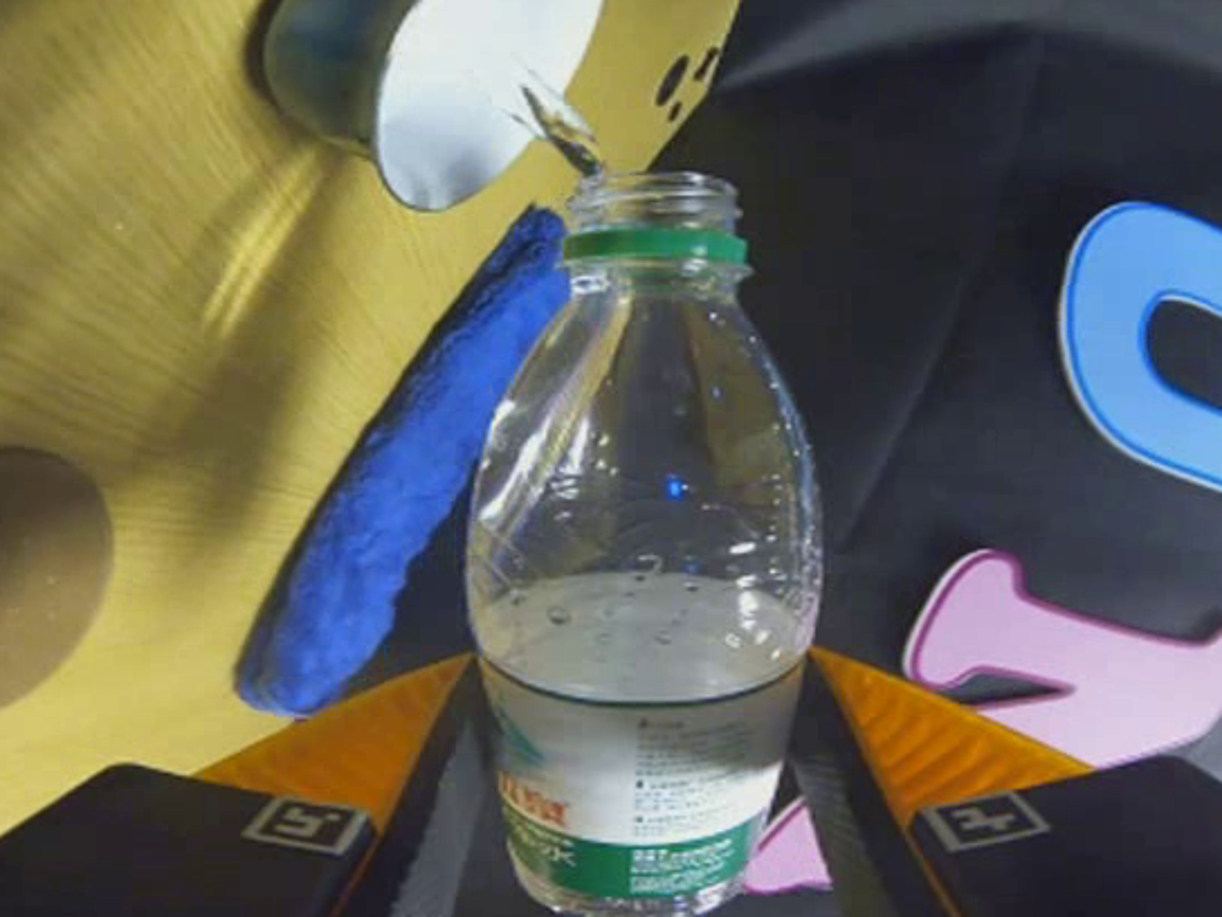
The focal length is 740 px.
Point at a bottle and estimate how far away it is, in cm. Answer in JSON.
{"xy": [641, 524], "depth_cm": 10.9}
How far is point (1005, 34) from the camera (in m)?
0.54
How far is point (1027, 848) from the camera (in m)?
0.07
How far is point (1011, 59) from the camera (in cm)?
55.1
